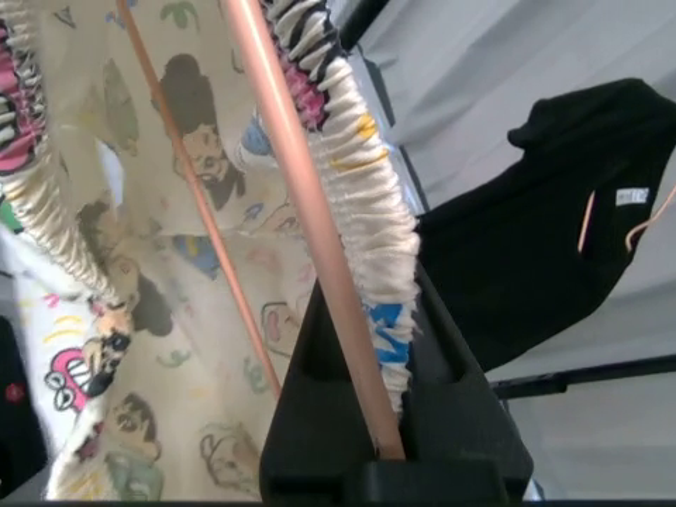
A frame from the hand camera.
closer to camera: the spot at (547,72) or the spot at (640,38)?
The spot at (640,38).
closer to camera: the spot at (664,140) or the spot at (669,321)?
The spot at (664,140).
closer to camera: the spot at (383,102) or the spot at (478,51)?
The spot at (478,51).
How far away from the viewer does the spot at (568,28) sit?
Around 1.2 metres.
How long would a straight line from the spot at (664,140) to the spot at (568,28) be?
Around 0.9 metres.
